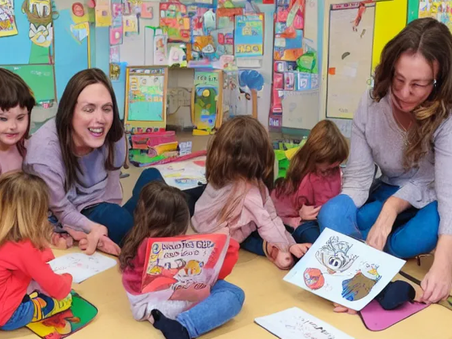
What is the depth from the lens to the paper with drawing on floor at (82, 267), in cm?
206.2
